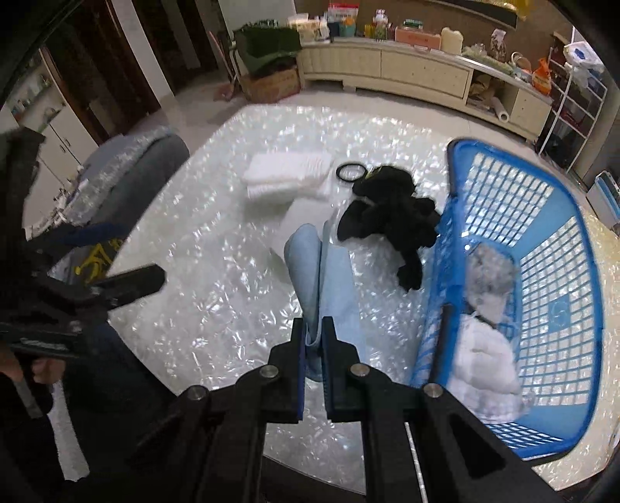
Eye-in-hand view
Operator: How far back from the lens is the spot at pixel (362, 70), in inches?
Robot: about 43.3 in
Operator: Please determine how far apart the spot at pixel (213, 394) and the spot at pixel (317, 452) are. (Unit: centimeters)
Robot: about 19.2 cm
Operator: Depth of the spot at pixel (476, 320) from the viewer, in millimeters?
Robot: about 192 mm
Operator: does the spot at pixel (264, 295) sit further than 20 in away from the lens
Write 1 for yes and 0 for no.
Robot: 0
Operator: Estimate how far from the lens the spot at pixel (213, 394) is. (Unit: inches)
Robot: about 2.5 in
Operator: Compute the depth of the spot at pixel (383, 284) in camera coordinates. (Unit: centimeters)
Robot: about 25.1 cm
